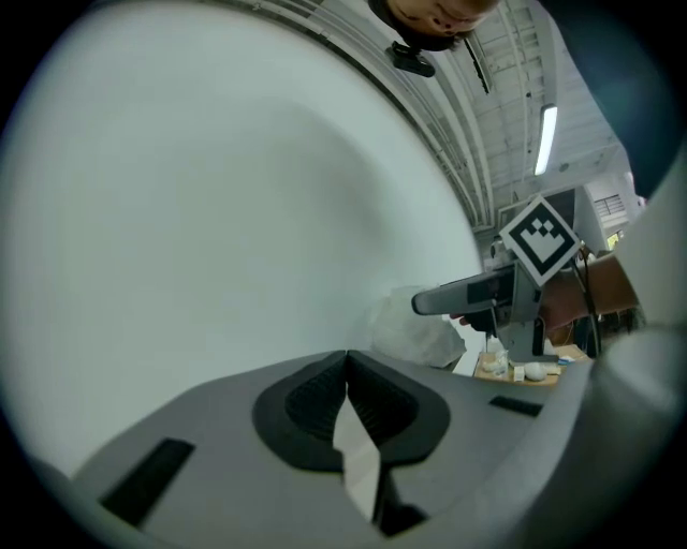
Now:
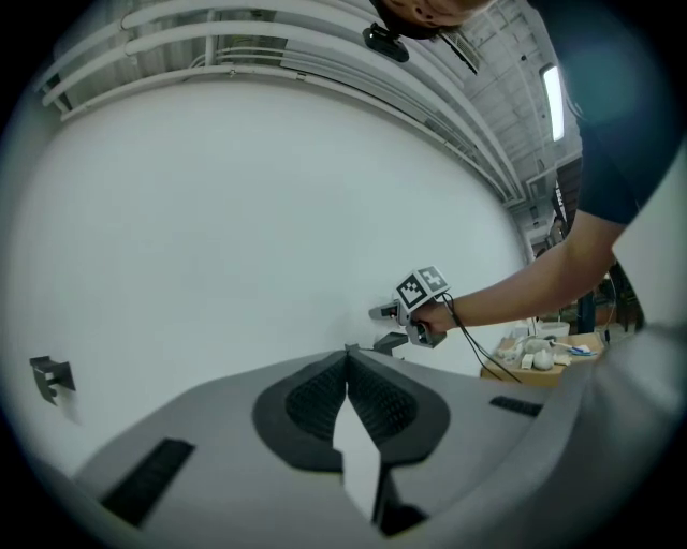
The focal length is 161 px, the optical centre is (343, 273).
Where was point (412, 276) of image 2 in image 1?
[540, 208]
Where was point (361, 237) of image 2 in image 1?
[383, 182]
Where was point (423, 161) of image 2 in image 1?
[424, 156]
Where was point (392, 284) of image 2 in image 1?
[418, 262]
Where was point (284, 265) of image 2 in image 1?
[257, 152]
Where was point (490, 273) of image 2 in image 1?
hidden
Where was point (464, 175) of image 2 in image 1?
[450, 188]
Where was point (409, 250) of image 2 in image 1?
[427, 228]
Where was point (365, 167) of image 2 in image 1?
[381, 125]
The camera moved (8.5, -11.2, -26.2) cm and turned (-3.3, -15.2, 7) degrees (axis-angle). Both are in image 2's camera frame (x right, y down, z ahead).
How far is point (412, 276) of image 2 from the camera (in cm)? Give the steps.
In image 1: (540, 208)
Lens distortion: too large to triangulate
Depth ≈ 30.2 cm
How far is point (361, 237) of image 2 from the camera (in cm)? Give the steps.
In image 1: (383, 182)
Lens distortion: too large to triangulate
Depth ≈ 54.8 cm
